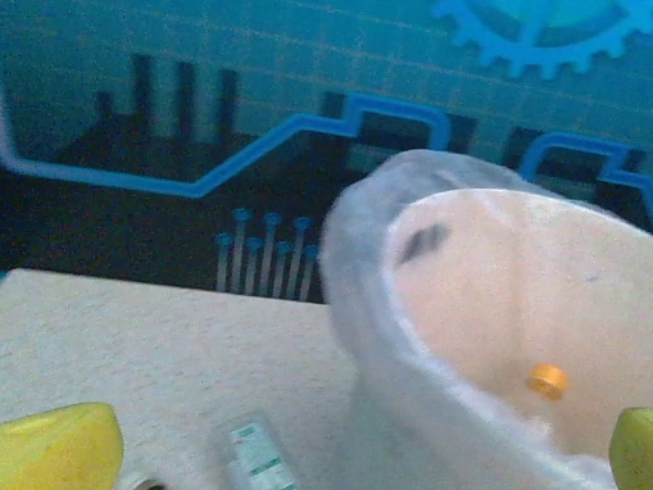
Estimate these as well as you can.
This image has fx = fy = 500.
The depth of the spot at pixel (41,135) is 55cm.
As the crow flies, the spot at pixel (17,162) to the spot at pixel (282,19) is 34cm.
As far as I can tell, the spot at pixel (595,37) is 50cm from the camera.
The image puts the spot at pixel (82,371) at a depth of 54cm.
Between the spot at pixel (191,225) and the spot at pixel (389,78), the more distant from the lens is the spot at pixel (191,225).
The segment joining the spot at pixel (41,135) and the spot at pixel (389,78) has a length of 38cm.
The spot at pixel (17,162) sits 57cm from the camera.
